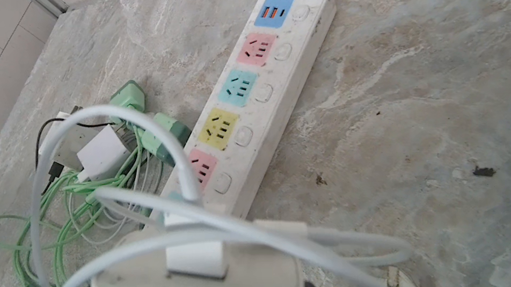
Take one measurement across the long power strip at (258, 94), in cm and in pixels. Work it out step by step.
True size ≈ 7.9 cm
Endpoints: (220, 77), (292, 109)
Size in the image = √((292 − 220)² + (109 − 77)²) = 79 px
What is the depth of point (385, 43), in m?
0.318
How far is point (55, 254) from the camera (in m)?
0.400
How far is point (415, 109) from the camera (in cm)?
27.8
